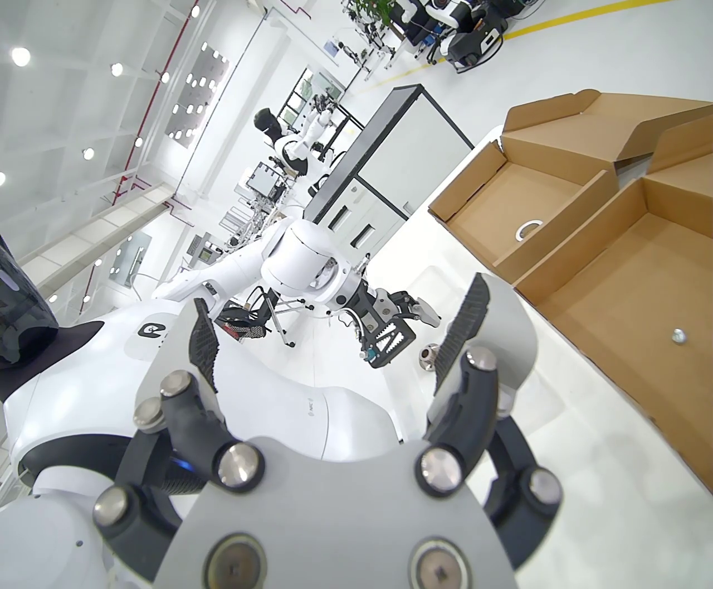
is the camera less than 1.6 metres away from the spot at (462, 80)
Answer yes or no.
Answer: No
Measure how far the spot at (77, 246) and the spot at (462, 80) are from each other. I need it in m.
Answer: 6.28 metres
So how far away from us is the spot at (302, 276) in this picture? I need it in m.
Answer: 0.39 metres
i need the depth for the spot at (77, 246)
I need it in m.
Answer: 4.45 metres
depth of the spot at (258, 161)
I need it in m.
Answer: 5.62 metres
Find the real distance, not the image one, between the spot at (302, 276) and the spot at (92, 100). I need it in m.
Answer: 6.25 metres
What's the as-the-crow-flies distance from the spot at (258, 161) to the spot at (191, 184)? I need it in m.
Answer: 1.60 metres
